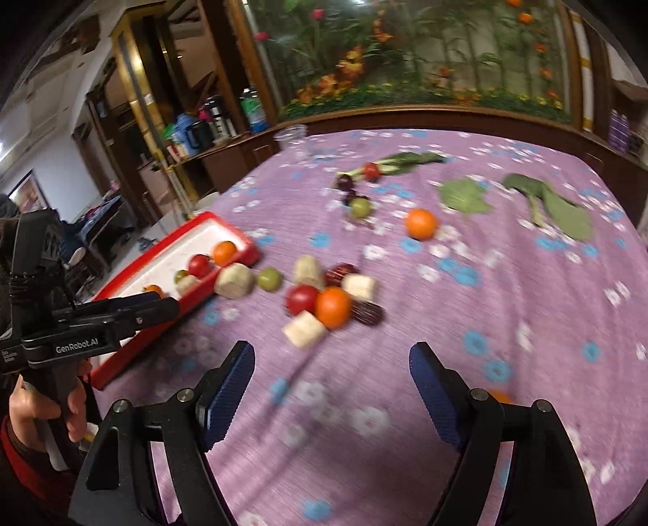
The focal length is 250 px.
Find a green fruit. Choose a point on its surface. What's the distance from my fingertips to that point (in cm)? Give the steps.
Where the fingertips would meet: pixel (332, 347), depth ≈ 12.9 cm
Green fruit: pixel (271, 280), depth ≈ 25.2 cm
Forward = object depth − fingertip depth = 25.2 − 12.9 = 12.3 cm
Right of the fingertips ≈ -6.2 cm
Down from the fingertips ≈ -3.5 cm
Straight-line distance = √(forward² + right² + down²) = √(12.3² + (-6.2)² + (-3.5)²) = 14.2 cm
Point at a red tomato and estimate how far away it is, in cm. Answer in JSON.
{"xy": [372, 172], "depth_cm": 37.4}
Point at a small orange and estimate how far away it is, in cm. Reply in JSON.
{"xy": [223, 251], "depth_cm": 29.1}
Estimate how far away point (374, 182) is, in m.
0.384
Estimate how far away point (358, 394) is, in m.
0.164
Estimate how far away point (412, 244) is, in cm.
25.8
